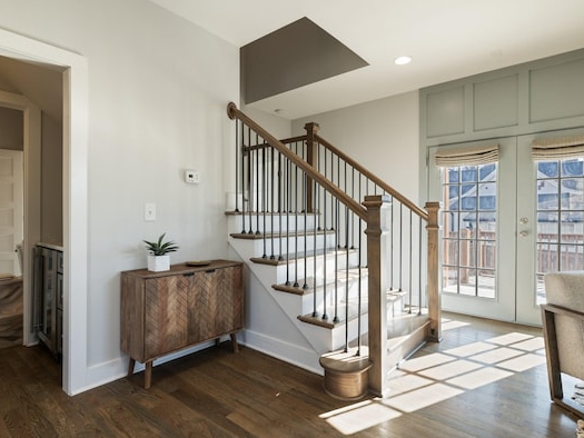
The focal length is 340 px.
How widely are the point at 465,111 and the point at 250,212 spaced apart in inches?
106

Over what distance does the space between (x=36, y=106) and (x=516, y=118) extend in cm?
457

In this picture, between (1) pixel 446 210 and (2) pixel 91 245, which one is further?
(1) pixel 446 210

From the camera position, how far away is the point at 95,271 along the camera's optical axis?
222cm

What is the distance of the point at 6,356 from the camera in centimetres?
262

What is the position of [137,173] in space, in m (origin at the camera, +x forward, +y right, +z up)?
(2.45, -1.12, 0.32)

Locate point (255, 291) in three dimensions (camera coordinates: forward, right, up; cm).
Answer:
(285, -31, -61)

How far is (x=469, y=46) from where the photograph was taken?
3200 millimetres

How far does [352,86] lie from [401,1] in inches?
59.9

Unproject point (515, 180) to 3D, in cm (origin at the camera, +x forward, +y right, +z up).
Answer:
(367, 231, 40)

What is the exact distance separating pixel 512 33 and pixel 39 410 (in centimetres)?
437

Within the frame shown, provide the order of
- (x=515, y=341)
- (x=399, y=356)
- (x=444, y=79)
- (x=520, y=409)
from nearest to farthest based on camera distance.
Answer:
(x=520, y=409) < (x=399, y=356) < (x=515, y=341) < (x=444, y=79)

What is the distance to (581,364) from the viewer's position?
1931mm

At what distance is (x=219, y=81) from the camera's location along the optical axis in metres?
3.06

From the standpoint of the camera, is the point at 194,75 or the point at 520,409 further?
the point at 194,75

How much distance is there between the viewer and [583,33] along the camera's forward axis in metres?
3.05

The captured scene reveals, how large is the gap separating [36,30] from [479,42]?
3.41 meters

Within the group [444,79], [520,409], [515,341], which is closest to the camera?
[520,409]

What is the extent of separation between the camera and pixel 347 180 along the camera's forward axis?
15.6 feet

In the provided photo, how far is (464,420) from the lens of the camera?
1.89 m

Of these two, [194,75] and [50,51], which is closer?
[50,51]

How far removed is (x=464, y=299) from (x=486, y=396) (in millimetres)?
1996

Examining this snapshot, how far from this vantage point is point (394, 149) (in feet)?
14.5
